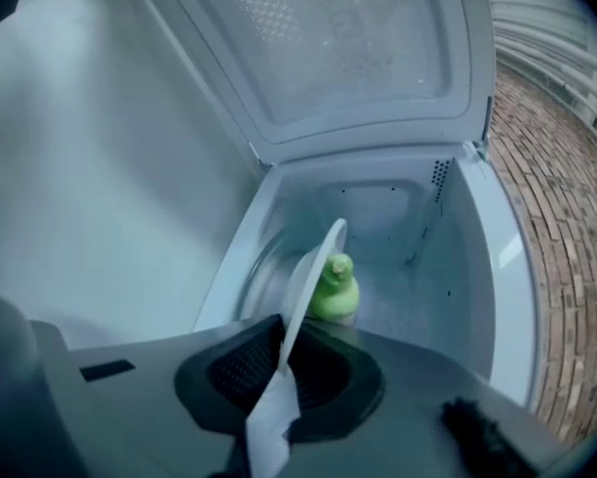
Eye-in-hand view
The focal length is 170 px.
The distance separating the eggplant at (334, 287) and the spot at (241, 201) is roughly 14 cm.
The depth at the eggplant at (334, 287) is 10 cm.
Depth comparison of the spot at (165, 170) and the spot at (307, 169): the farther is the spot at (307, 169).
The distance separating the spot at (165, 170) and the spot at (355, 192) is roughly 21 cm.
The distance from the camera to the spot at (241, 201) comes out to 18 cm.
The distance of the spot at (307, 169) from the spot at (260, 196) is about 6 cm.
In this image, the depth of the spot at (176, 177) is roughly 12 cm.
